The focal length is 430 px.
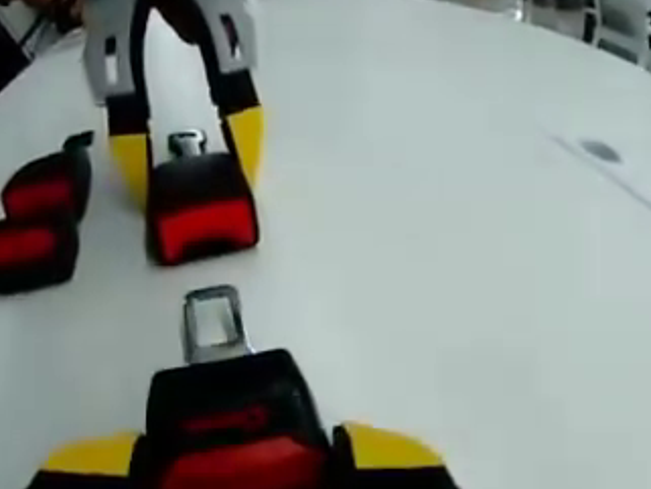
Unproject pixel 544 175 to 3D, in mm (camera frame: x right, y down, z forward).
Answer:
(155, -46, 268)

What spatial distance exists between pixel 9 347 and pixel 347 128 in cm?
27.0

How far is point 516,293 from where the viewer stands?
182mm

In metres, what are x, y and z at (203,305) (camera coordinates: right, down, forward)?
(-0.048, 0.024, 0.165)

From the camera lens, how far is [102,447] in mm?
82

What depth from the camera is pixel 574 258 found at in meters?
0.20

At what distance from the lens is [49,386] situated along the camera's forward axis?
0.13m

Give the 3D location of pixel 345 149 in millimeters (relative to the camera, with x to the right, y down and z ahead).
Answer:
(15, -65, 291)

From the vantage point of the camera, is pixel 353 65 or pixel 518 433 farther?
pixel 353 65

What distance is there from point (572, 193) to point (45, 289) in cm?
31.7

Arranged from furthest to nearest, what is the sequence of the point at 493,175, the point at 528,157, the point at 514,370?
the point at 528,157
the point at 493,175
the point at 514,370

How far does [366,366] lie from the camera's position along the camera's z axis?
0.500 ft

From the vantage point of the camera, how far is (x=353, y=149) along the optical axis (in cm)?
29.2

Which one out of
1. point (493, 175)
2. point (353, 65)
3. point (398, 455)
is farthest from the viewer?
point (353, 65)

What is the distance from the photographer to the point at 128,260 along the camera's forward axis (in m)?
0.20

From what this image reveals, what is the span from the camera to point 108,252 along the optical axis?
0.20m

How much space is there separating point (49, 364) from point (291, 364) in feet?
0.34

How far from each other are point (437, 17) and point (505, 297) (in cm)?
87.2

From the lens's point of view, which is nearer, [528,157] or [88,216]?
[88,216]

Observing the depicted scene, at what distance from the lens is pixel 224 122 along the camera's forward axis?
222mm

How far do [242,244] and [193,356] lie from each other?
0.07 m

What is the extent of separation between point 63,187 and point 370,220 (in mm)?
171

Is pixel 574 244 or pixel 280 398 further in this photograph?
pixel 574 244
